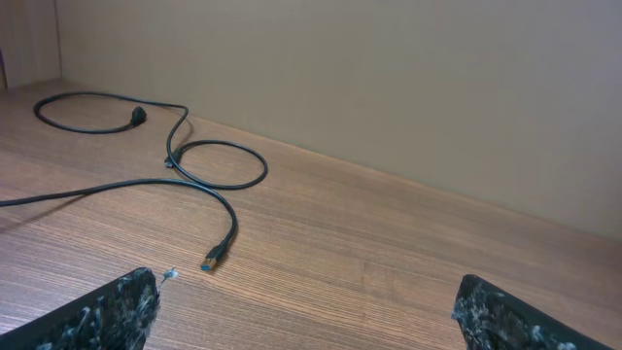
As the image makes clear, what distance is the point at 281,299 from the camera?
12.15 inches

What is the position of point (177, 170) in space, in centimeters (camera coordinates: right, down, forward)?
(-19.4, -0.8, 45.5)

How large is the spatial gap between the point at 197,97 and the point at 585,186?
0.78 metres

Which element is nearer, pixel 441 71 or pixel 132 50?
pixel 441 71

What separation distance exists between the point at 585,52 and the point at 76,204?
29.76 inches

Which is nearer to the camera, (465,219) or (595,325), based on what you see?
(595,325)

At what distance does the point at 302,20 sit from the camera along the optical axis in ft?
1.76

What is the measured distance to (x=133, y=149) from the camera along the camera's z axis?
1.553 ft

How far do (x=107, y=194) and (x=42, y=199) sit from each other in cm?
6.0

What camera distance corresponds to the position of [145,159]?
0.46 m

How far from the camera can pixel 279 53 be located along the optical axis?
0.57 m

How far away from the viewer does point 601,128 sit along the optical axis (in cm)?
55.3

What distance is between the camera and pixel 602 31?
19.20 inches

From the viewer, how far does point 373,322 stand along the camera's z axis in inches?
12.38

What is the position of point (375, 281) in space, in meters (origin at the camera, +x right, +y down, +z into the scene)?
(0.074, 0.122, 0.365)

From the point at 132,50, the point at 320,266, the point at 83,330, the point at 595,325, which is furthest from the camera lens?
the point at 132,50

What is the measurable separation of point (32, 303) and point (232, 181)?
26.3cm

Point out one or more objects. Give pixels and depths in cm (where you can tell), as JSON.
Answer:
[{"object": "cables", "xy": [235, 223]}, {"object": "plain beige wall", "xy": [408, 87], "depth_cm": 56.6}]
